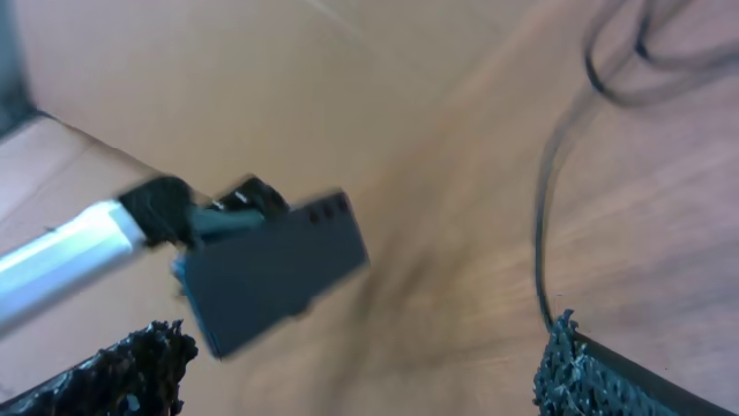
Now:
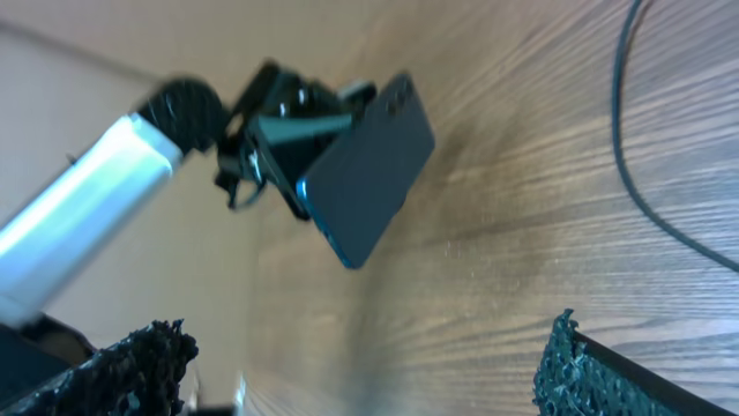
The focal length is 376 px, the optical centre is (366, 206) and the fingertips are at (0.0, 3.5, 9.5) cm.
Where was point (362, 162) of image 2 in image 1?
[262, 253]
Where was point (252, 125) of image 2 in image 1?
[191, 215]
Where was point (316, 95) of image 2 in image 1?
[257, 198]
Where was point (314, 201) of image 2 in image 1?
[191, 282]
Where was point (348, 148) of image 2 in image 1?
[247, 236]
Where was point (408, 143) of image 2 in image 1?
[329, 252]
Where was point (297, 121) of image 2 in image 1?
[224, 216]
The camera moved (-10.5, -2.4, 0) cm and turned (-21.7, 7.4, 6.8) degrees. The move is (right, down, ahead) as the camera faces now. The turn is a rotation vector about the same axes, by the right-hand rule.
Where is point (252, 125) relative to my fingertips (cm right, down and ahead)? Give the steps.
In image 1: (191, 215)
Lens distortion: small
Corrected for the turn = (191, 215) rotated by (21.7, -7.4, -6.8) degrees = (109, 89)
Shift in x = 109 - 252 = -143 px
Pixels from centre = 109 - 366 = -257 px
Depth = (focal length · move right - pixels from centre · move ahead) / shift = (376 · (-10.5) - (-257) · 0) / (-143) = (-3948 - 0) / (-143) = -3948 / (-143) = 27.6 cm
Right of the camera = (x - centre x) · depth / focal length = (252 - 366) · 27.6 / 376 = -8.4 cm
Down from the camera = (y - centre y) · depth / focal length = (125 - 206) · 27.6 / 376 = -5.9 cm
Offset = (right, down, depth) - fingertips = (-8.4, -5.9, 27.6) - (0.0, 3.5, 9.5) = (-8.4, -9.4, 18.1) cm
Between the fingers? no
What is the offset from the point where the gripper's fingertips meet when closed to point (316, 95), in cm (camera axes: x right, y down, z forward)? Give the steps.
In image 1: (257, 198)
Lens distortion: small
Corrected for the turn = (257, 198) rotated by (21.7, -7.4, -6.8) degrees = (181, 61)
Shift in x = 181 - 316 = -135 px
Pixels from centre = 181 - 366 = -185 px
Depth = (focal length · move right - pixels from centre · move ahead) / shift = (376 · (-10.5) - (-185) · 0) / (-135) = (-3948 - 0) / (-135) = -3948 / (-135) = 29.2 cm
Right of the camera = (x - centre x) · depth / focal length = (316 - 366) · 29.2 / 376 = -3.9 cm
Down from the camera = (y - centre y) · depth / focal length = (95 - 206) · 29.2 / 376 = -8.6 cm
Offset = (right, down, depth) - fingertips = (-3.9, -8.6, 29.2) - (0.0, 3.5, 9.5) = (-3.9, -12.1, 19.7) cm
Between the fingers? no
